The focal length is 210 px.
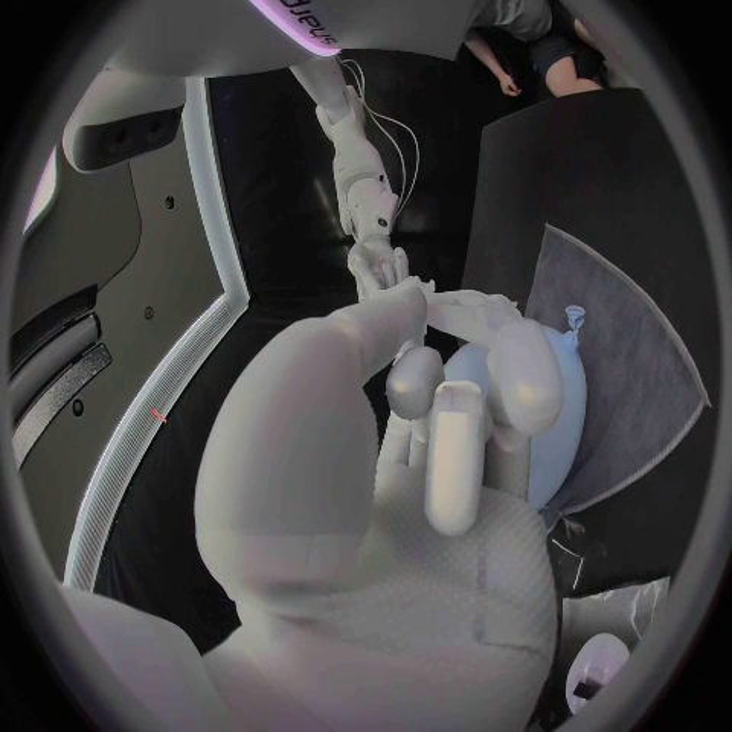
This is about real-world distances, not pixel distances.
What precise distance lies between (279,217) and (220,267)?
0.491 metres

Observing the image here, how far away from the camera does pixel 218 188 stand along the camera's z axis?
0.913 m

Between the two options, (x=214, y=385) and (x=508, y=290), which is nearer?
(x=508, y=290)

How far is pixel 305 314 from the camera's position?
47.51 inches

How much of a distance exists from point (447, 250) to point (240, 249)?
134.6cm

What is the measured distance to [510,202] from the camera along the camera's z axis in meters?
0.301

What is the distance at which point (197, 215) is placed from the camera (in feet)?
2.772

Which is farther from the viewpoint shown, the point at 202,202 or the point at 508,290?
the point at 202,202

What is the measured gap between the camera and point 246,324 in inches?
48.73

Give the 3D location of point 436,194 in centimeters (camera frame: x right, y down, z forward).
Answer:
(33.8, -68.2, 84.7)

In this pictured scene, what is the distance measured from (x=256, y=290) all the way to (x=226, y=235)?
15.42 inches

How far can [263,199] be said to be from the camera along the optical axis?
970 mm

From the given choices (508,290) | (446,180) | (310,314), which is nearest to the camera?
(508,290)

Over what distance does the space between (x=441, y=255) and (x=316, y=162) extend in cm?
75.9

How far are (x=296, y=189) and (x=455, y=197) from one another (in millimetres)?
821

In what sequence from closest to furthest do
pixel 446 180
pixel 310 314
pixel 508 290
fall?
pixel 508 290, pixel 446 180, pixel 310 314

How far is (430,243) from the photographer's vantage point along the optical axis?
0.990 meters

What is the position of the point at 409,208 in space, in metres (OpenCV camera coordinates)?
(0.210, -0.651, 0.921)

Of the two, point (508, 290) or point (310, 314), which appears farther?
point (310, 314)

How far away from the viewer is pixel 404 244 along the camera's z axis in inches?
40.56

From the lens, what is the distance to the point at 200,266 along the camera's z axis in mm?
954

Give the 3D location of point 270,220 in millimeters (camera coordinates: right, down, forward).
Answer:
(-581, -708, 1039)

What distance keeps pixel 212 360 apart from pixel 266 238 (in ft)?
2.291
